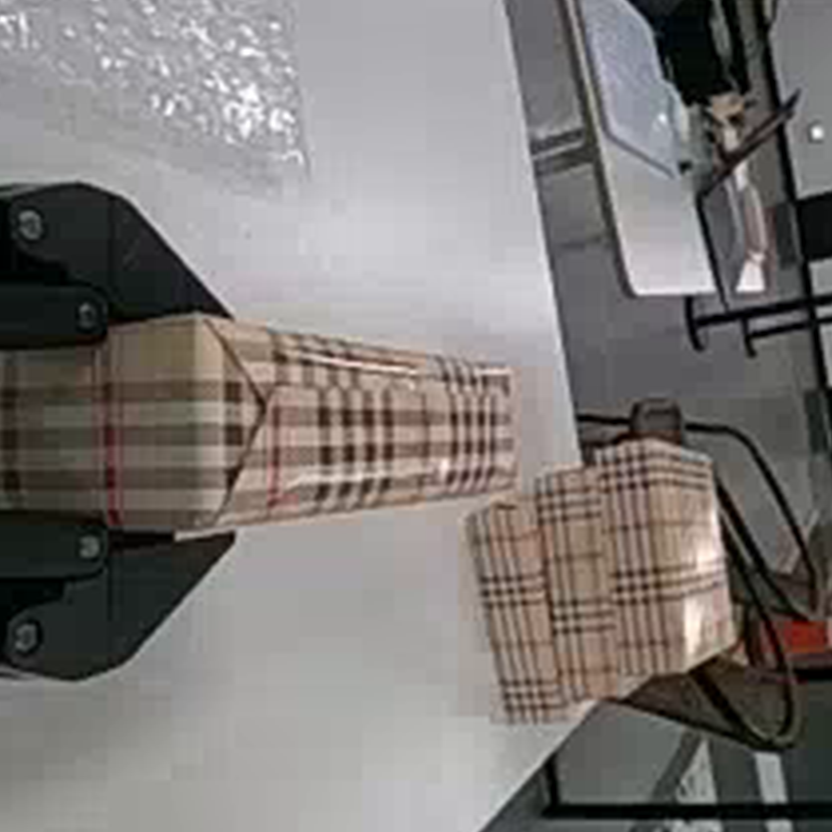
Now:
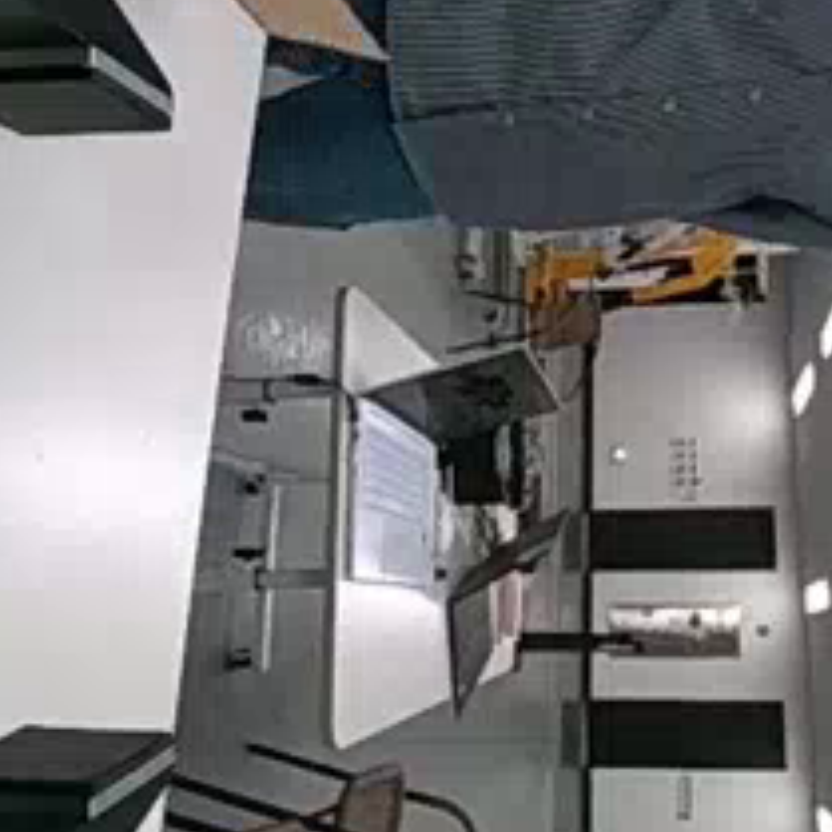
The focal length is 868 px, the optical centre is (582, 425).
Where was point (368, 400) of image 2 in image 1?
out of view
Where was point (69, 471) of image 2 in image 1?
out of view
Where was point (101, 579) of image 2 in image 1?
out of view
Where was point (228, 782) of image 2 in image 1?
hidden
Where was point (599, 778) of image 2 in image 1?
out of view
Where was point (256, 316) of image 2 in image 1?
hidden
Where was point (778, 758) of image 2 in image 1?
out of view
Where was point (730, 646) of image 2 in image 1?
out of view
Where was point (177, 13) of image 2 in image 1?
out of view
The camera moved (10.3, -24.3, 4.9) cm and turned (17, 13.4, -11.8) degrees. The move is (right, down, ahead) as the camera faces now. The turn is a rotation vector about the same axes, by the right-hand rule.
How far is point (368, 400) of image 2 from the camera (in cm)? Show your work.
Match in image 1: out of view, so can't triangulate
Depth ≈ 115.5 cm
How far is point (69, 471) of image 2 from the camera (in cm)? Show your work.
Match in image 1: out of view, so can't triangulate
Depth ≈ 44.0 cm
